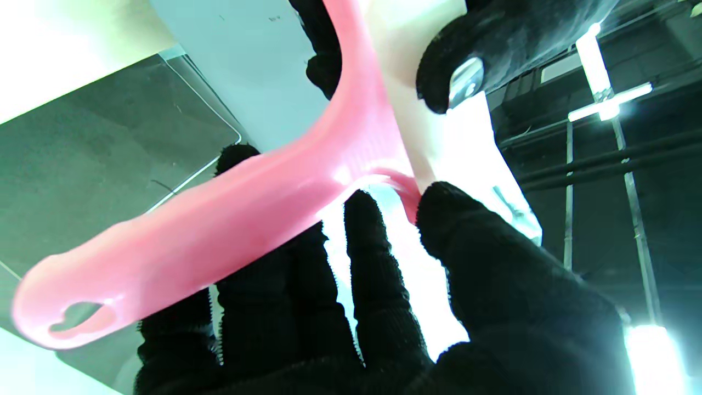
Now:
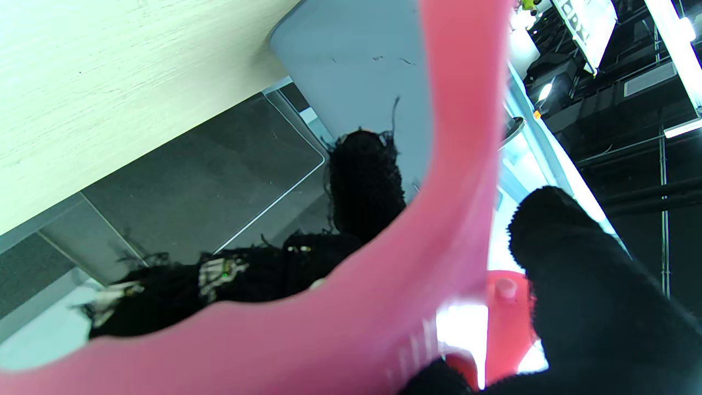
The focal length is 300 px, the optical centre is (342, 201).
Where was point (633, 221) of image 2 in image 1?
[544, 195]
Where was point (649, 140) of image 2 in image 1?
[559, 123]
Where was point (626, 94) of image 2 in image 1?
[543, 80]
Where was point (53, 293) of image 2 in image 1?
out of view
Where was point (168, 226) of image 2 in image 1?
[35, 219]
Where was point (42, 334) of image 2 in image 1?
out of view
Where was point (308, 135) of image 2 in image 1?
[222, 110]
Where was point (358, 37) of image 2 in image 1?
out of view
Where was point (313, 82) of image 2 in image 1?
[200, 43]
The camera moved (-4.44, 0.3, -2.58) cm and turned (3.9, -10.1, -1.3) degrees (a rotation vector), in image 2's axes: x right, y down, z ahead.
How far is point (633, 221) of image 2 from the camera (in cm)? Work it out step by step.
In image 1: (544, 195)
Lens distortion: small
Corrected for the turn = (544, 195) rotated by (-3.9, 10.1, 1.3) degrees = (633, 222)
Parallax in y = 222 − 221 = 1 px, too small to triangulate
Depth by eye ≈ 248.2 cm
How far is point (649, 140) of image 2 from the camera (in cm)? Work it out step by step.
In image 1: (559, 123)
Lens distortion: small
Corrected for the turn = (559, 123) rotated by (-3.9, 10.1, 1.3) degrees = (650, 140)
Parallax in x = 650 − 649 = 1 px, too small to triangulate
Depth by eye ≈ 284.7 cm
